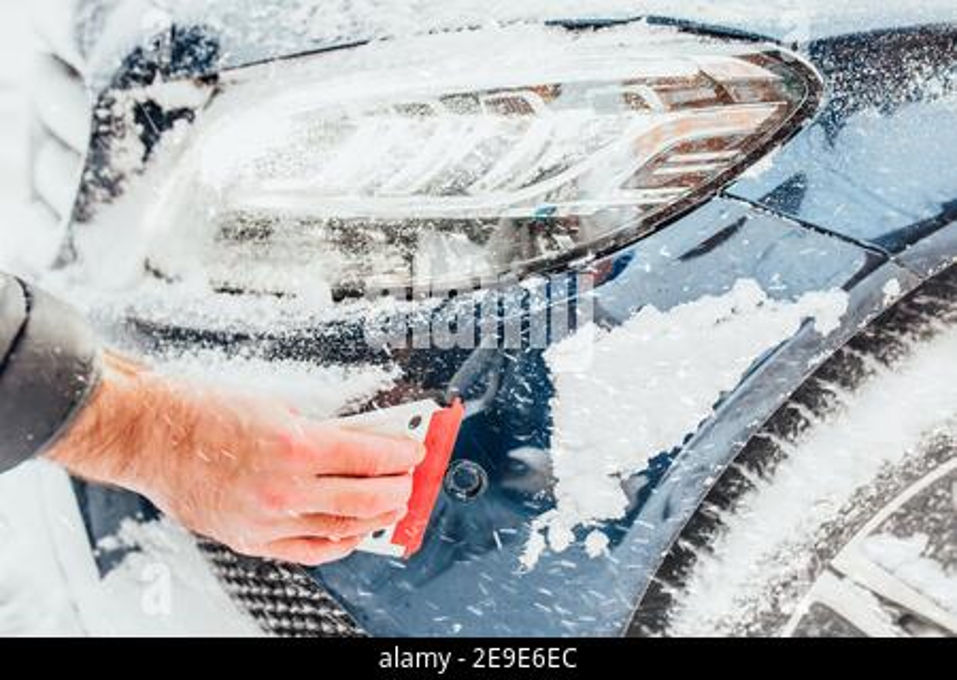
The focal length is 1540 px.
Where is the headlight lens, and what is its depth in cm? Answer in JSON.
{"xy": [466, 160], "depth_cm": 115.0}
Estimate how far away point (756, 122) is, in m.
1.142
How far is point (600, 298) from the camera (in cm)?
114.6
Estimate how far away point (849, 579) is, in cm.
125.4
